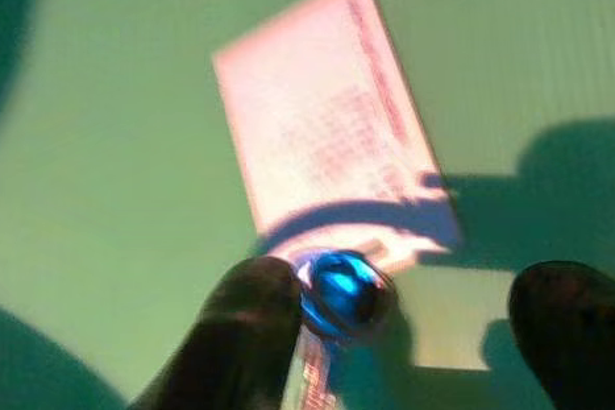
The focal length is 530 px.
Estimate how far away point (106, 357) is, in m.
0.16
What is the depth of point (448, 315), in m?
0.12
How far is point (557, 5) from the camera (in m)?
0.12
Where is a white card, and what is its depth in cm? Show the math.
Pixel: (339, 168)
Endpoints: (241, 170), (412, 106)
Size in the image = √((412 - 241)² + (170 - 106)²) = 183 px
Actual size ≈ 5.0 cm
Depth = focal length · actual size / size in the image = 530 · 5.0 / 183 = 14.5 cm
